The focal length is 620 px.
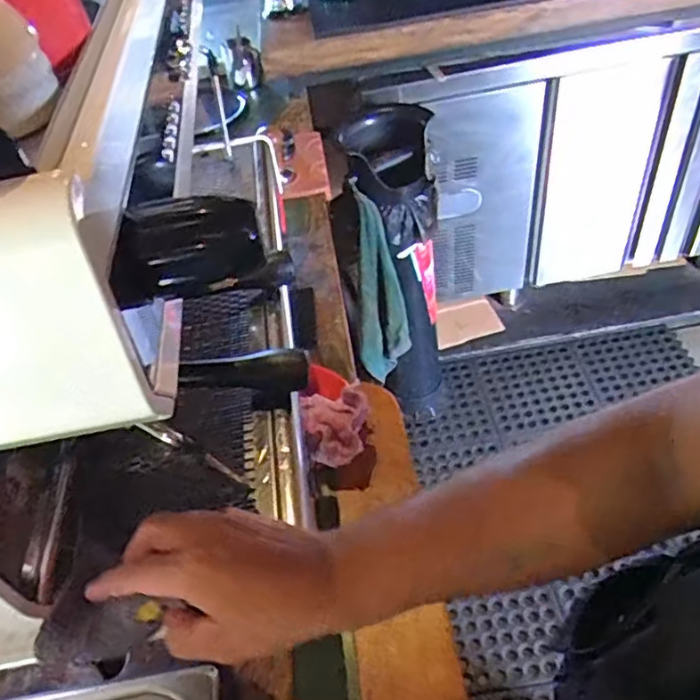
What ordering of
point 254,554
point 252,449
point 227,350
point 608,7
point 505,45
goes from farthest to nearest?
point 505,45, point 608,7, point 227,350, point 252,449, point 254,554

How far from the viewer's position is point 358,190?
4.054ft

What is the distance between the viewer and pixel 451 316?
184.5cm

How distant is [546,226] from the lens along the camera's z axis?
1721 millimetres

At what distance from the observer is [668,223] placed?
1722mm

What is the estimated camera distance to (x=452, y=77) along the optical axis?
129.5 cm

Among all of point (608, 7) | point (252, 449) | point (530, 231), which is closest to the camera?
point (252, 449)

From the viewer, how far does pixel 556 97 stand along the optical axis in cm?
139.0

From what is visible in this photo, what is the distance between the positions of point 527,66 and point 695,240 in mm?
810

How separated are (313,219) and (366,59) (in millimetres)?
443

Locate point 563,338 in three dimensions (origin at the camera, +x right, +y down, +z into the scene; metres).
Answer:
(0.632, -0.033, 1.829)

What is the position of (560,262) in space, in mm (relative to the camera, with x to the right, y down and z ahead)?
(618, -258, 1814)

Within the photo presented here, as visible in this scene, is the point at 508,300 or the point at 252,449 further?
the point at 508,300

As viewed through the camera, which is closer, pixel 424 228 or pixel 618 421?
pixel 618 421

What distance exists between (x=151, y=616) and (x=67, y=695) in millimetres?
191

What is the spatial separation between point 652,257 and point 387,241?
0.93m

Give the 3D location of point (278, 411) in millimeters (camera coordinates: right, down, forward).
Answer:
(-64, 55, 552)

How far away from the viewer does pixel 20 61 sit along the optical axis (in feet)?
0.93

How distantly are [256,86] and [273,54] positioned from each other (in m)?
0.10

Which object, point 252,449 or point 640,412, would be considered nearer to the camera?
point 640,412

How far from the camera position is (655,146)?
1532mm

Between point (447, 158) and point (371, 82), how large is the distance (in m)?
0.27

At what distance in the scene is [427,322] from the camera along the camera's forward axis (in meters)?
1.48
